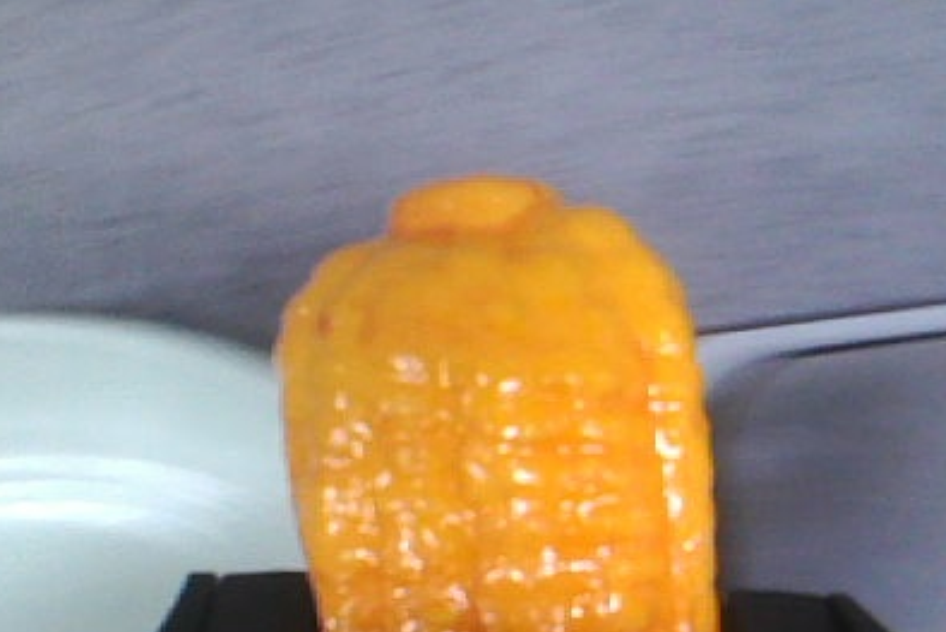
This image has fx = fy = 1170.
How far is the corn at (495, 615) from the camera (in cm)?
10.5
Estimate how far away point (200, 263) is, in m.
0.219
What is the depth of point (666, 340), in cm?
10.8
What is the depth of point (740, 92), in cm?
25.8
